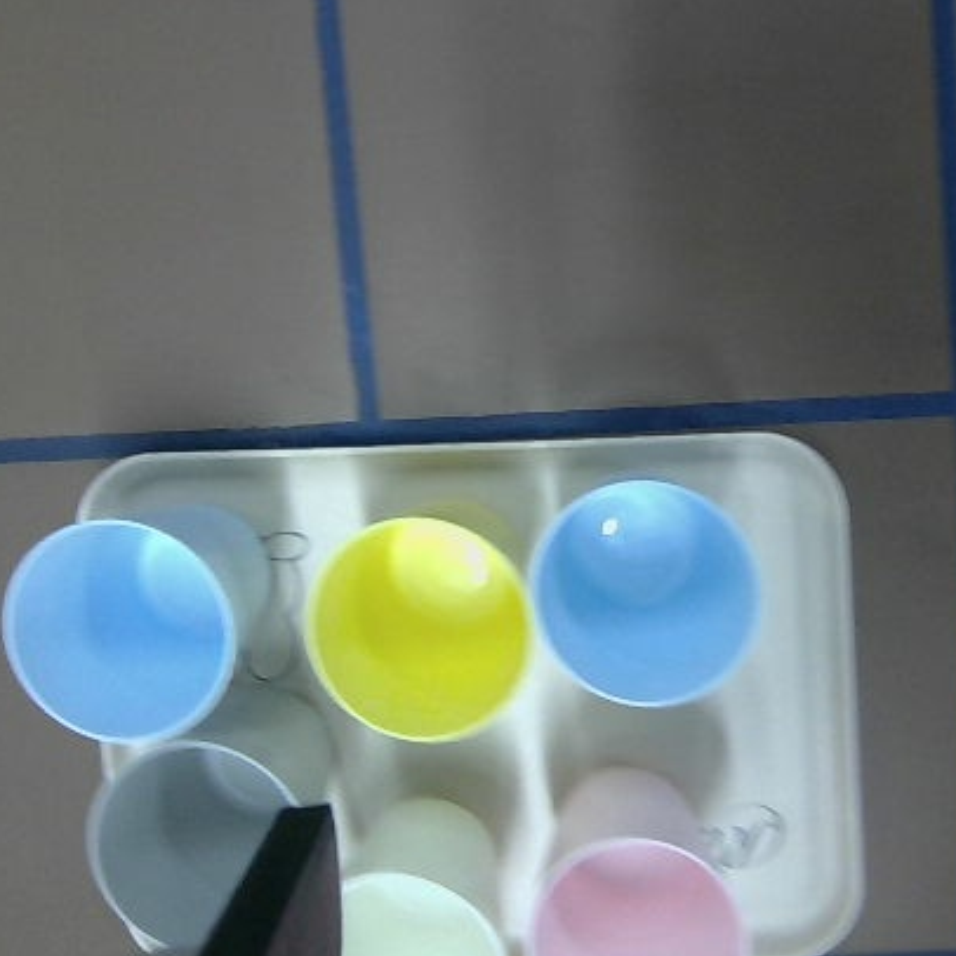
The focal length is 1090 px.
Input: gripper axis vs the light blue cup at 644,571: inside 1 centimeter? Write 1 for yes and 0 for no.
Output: 0
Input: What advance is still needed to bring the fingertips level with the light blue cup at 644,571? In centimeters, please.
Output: 26.5
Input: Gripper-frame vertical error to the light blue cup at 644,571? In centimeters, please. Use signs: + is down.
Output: 2.7
